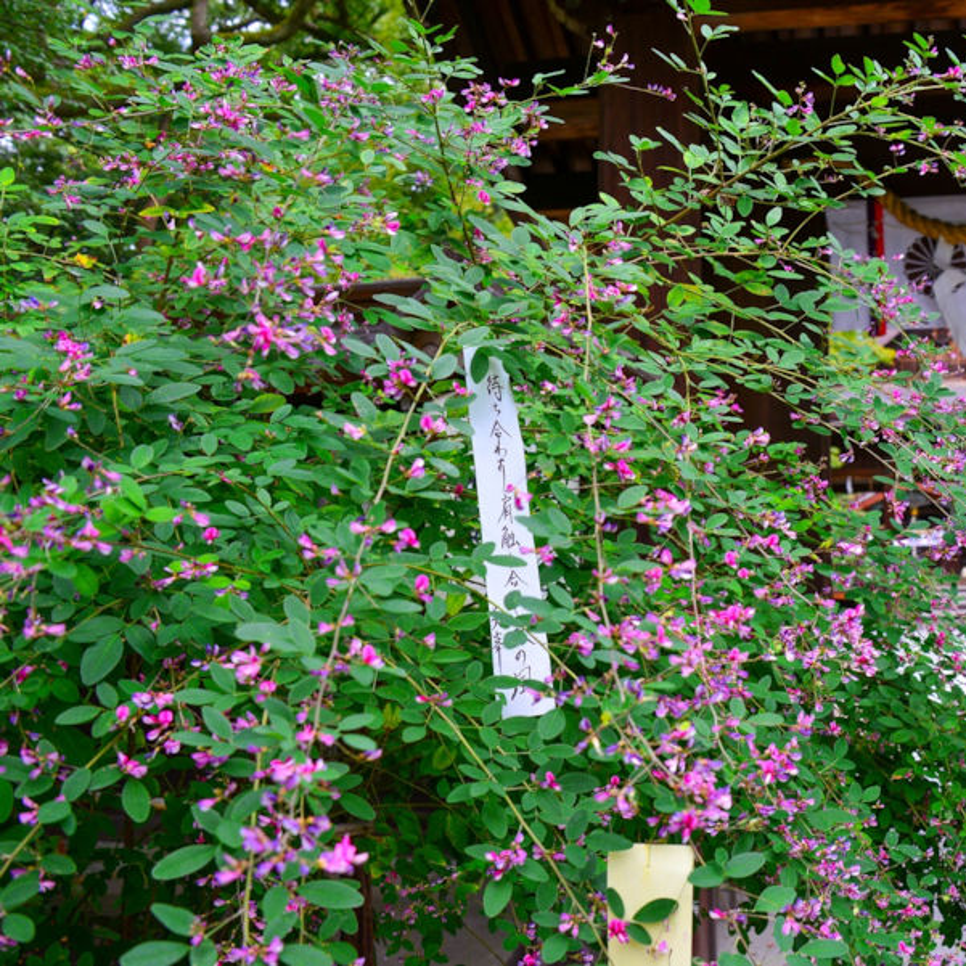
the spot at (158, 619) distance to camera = 1.6 m.
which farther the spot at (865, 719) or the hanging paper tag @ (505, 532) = The spot at (865, 719).
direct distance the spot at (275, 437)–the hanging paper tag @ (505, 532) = 0.3 m.
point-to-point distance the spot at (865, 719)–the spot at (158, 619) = 0.8 m.
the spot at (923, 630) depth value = 1.9 m.
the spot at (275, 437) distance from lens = 1.7 m.
